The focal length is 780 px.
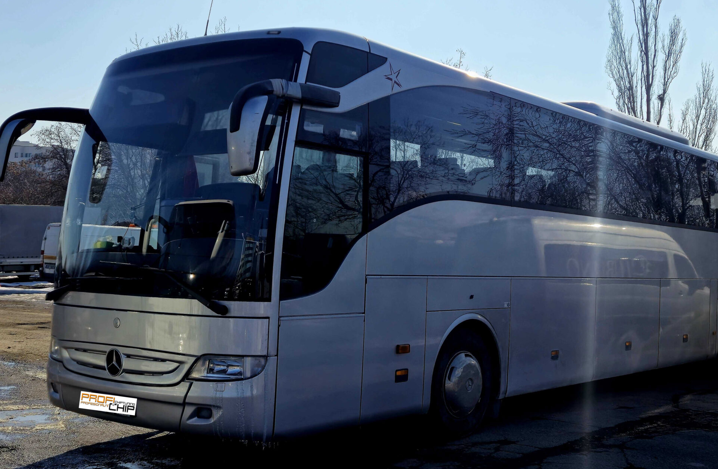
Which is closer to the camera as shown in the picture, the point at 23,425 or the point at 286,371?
the point at 286,371

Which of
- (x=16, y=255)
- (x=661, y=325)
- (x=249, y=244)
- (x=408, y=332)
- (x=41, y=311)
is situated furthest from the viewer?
(x=16, y=255)

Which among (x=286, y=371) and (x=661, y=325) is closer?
(x=286, y=371)

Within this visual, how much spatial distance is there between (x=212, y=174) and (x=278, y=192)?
52 centimetres

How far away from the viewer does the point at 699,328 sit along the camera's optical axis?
1193 centimetres

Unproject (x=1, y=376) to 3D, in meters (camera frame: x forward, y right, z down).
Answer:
(10.71, -4.75, 1.89)

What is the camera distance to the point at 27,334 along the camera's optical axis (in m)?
15.9

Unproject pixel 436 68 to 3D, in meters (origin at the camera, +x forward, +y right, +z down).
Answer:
(7.28, 0.72, -1.55)

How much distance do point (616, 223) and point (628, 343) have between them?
62.7 inches

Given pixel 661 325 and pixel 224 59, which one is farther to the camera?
pixel 661 325

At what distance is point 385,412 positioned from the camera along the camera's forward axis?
21.0ft

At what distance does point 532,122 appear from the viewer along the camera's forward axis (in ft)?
27.6

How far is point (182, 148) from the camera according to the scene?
231 inches

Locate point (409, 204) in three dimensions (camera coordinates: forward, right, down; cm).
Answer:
(674, 44, -26)

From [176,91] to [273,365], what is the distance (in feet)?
7.45

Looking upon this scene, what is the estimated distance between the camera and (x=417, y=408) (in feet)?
22.3

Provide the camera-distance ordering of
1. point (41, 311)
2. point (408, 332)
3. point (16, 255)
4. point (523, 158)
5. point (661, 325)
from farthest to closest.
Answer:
point (16, 255) > point (41, 311) > point (661, 325) > point (523, 158) > point (408, 332)

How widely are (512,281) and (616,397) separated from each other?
347 cm

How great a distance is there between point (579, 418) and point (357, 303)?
3793 millimetres

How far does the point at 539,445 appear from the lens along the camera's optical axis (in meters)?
7.11

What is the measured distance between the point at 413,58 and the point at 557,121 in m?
2.57

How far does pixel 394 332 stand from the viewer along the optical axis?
6.54m

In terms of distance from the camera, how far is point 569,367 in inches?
349
